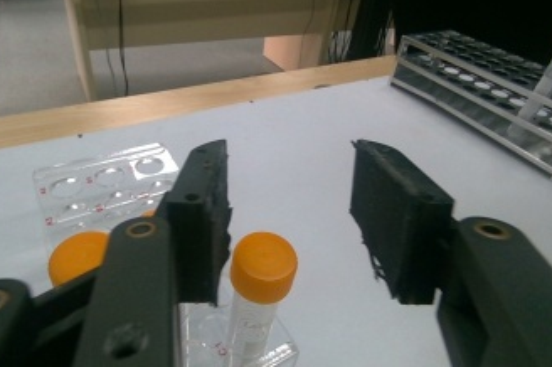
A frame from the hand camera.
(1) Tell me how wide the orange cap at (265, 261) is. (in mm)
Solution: About 20 mm
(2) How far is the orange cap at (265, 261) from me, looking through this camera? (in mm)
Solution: About 114 mm
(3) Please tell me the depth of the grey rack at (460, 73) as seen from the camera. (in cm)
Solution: About 45.7 cm
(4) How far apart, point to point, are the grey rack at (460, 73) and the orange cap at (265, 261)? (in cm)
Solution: About 45.2 cm
